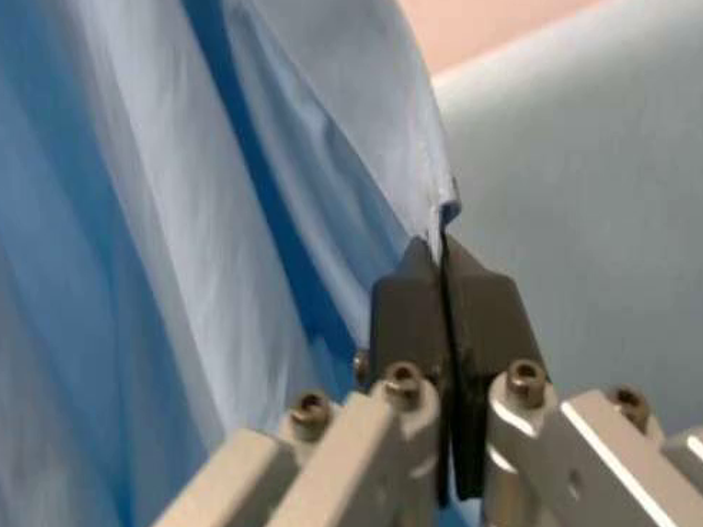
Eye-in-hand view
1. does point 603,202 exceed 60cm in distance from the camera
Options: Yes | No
No
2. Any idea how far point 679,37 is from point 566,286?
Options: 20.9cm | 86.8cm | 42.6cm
20.9cm
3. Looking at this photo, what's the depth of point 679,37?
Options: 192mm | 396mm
396mm
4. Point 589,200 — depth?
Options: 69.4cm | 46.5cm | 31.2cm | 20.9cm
46.5cm
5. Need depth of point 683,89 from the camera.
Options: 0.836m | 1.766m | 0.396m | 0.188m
0.396m
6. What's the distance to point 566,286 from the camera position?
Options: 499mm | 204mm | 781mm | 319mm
499mm
